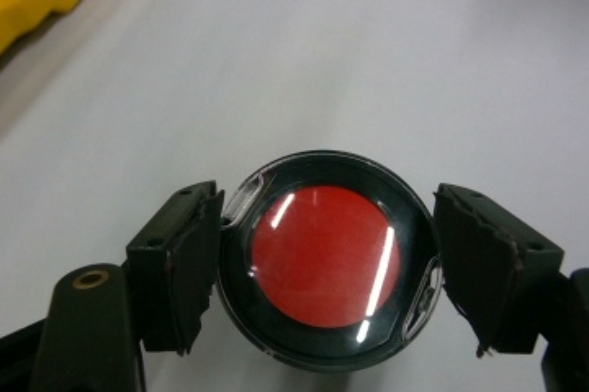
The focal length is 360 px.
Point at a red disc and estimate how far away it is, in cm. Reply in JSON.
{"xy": [324, 249], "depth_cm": 8.7}
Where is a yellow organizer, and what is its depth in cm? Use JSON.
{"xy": [0, 20], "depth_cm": 17.9}
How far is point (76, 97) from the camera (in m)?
0.184
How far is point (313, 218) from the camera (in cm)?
9.0
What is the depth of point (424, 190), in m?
0.161
